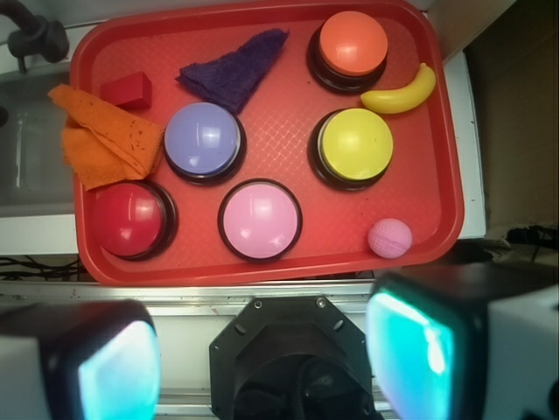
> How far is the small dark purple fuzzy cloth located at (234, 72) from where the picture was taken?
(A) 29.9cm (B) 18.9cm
A
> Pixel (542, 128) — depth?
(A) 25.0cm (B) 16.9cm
A
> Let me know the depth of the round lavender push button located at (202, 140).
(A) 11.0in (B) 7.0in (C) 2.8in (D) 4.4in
A
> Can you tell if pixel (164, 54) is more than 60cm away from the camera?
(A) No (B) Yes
A
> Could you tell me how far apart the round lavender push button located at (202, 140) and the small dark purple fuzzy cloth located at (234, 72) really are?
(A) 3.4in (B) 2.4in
A
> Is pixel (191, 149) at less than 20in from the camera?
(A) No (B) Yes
B
